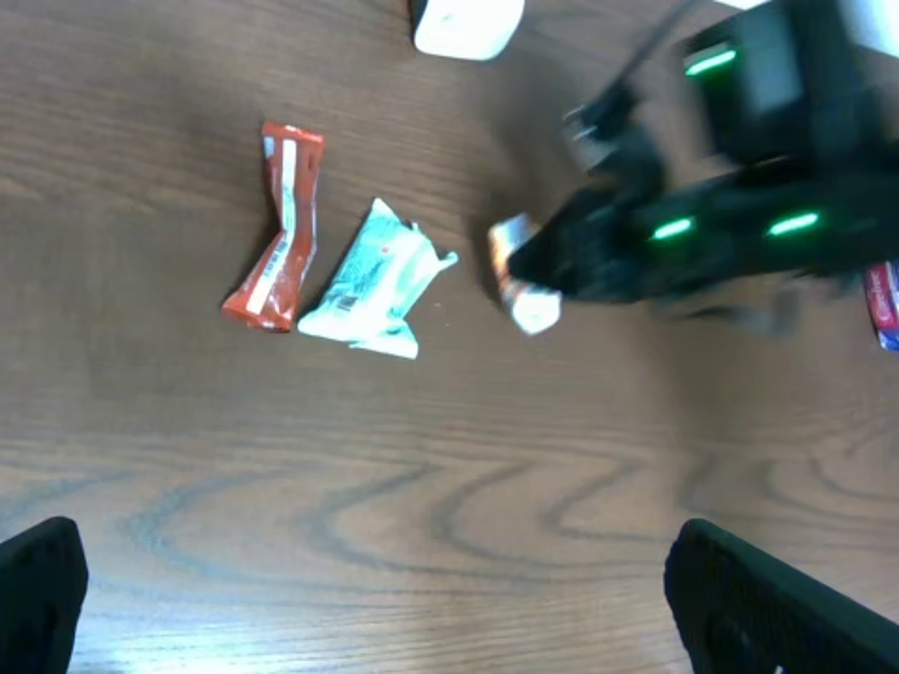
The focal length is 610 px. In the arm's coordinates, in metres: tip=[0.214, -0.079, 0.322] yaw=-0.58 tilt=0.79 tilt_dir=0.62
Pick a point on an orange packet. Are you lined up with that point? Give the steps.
Orange packet: pixel (265, 300)
Where the gripper would land, going straight down: (196, 515)
Error right in the image ≈ 0.032 m
Error up in the image ≈ 0.148 m
Image right, in the arm's axes = (cos(yaw), sin(yaw)) = (cos(-0.58), sin(-0.58)) = (0.836, -0.548)
Image up, in the arm's axes = (-sin(yaw), cos(yaw)) = (0.548, 0.836)
Move = error right × image right + error up × image up = 0.032 × (0.836, -0.548) + 0.148 × (0.548, 0.836) = (0.108, 0.106) m
New position = tip + move = (0.214, -0.079) + (0.108, 0.106) = (0.322, 0.027) m
Distance to move = √(0.108² + 0.106²) = 0.151 m
Lined up (within 0.02 m)? 0.151 ≥ 0.02, so no
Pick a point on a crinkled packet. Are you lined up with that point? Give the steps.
Crinkled packet: pixel (394, 264)
Where the gripper would land, going straight down: (196, 515)
Error right in the image ≈ 0.122 m
Error up in the image ≈ 0.179 m
Image right, in the arm's axes = (cos(yaw), sin(yaw)) = (cos(-0.58), sin(-0.58)) = (0.836, -0.548)
Image up, in the arm's axes = (-sin(yaw), cos(yaw)) = (0.548, 0.836)
Move = error right × image right + error up × image up = 0.122 × (0.836, -0.548) + 0.179 × (0.548, 0.836) = (0.200, 0.083) m
New position = tip + move = (0.214, -0.079) + (0.200, 0.083) = (0.414, 0.004) m
Distance to move = √(0.200² + 0.083²) = 0.217 m
Lined up (within 0.02 m)? 0.217 ≥ 0.02, so no
